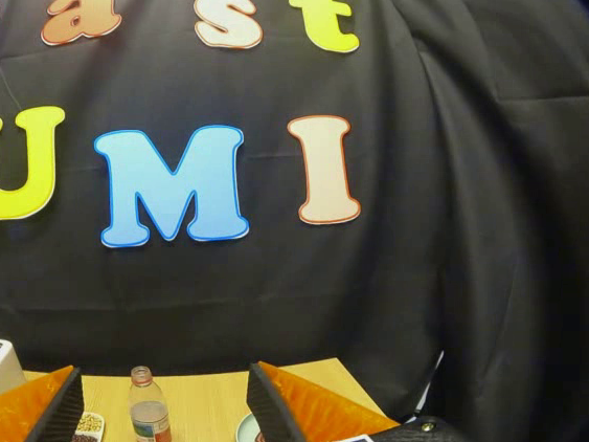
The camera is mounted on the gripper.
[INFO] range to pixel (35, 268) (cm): 63
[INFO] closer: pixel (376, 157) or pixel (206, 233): pixel (206, 233)
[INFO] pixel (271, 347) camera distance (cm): 86
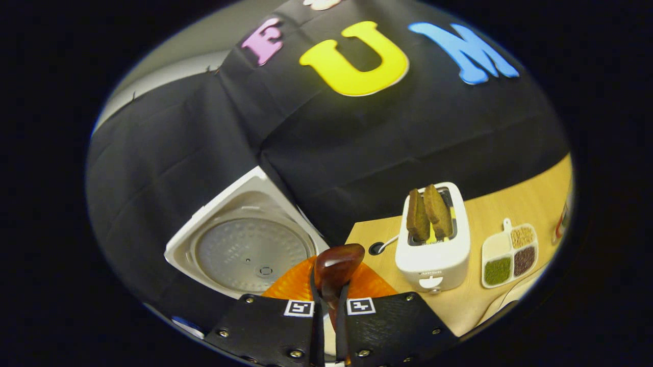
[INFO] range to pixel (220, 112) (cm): 61
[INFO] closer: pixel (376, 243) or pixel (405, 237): pixel (405, 237)
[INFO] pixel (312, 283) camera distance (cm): 9
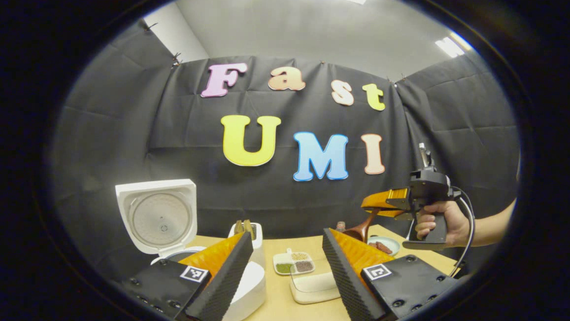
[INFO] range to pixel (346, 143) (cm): 96
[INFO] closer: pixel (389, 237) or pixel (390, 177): pixel (389, 237)
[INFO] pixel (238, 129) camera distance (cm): 90
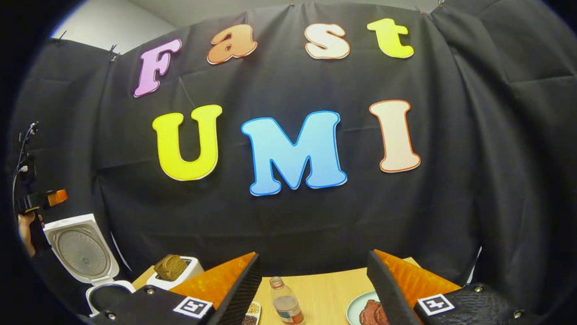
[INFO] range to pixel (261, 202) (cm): 76
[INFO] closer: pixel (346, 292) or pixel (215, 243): pixel (346, 292)
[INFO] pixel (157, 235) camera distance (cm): 78
